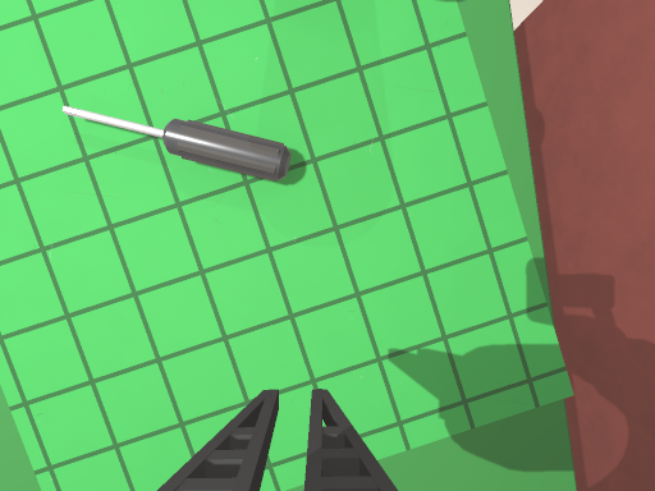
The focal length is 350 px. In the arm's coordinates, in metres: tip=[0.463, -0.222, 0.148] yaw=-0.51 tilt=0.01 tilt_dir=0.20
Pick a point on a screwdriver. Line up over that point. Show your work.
Screwdriver: at (210, 145)
Where the gripper would land: (307, 321)
Error right in the picture ~ -0.051 m
Error up in the picture ~ 0.103 m
Picture right, in the arm's axes = (cos(yaw), sin(yaw)) = (cos(-0.51), sin(-0.51)) = (0.873, -0.488)
Picture up, in the arm's axes = (-sin(yaw), cos(yaw)) = (0.488, 0.873)
Move = error right * picture right + error up * picture up = -0.051 * (0.873, -0.488) + 0.103 * (0.488, 0.873) = (0.006, 0.115) m
Goal = tip + move = (0.463, -0.222) + (0.006, 0.115) = (0.469, -0.107) m
Length of the move = sqrt(0.006**2 + 0.115**2) = 0.115 m
Lined up before moving (within 0.02 m)? 0.115 >= 0.02, so no
